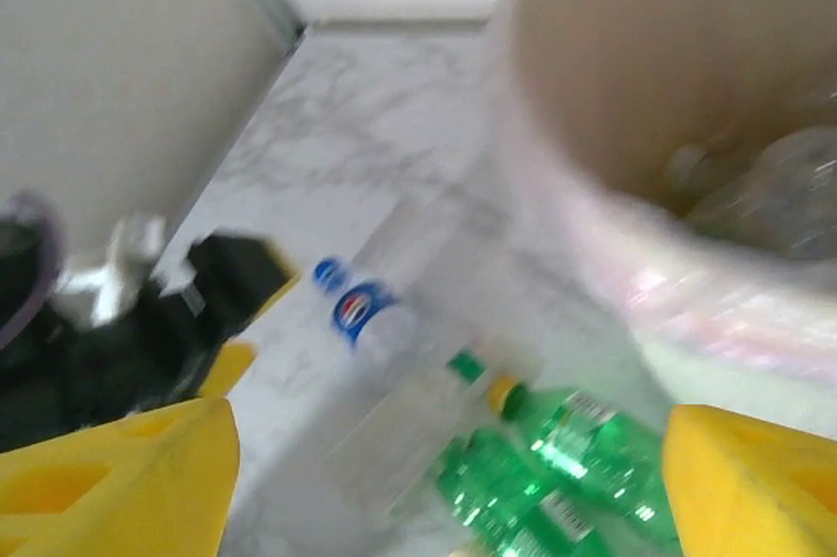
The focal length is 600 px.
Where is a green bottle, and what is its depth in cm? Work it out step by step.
Pixel: (602, 452)
Endpoints: (569, 489), (620, 413)
Span in the image = √((620 − 569)² + (489 − 413)²) = 92 px
Physical span ≈ 5.7 cm
Distance = focal length × physical span / span in the image = 600 × 5.7 / 92 = 37.2 cm
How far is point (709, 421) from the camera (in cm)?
8.2
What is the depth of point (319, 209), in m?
0.651
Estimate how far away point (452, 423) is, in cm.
42.9
